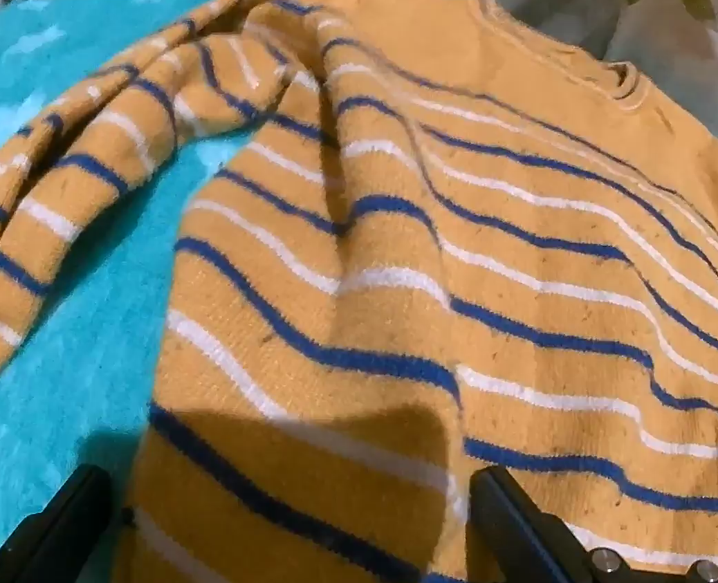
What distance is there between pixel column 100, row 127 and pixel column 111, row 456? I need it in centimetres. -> 11.2 centimetres
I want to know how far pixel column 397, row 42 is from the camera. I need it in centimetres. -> 21.4 centimetres
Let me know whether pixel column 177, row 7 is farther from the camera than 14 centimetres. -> Yep
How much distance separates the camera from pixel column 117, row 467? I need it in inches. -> 4.0 inches
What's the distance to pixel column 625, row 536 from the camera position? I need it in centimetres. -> 10.2 centimetres
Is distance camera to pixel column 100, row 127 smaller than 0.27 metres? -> Yep
